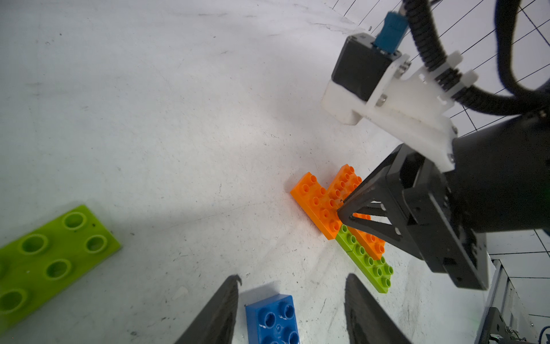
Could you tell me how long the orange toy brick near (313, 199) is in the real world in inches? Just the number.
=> 2.4
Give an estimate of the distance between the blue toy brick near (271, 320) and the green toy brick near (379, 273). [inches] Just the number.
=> 5.6
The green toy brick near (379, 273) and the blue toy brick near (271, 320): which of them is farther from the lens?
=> green toy brick
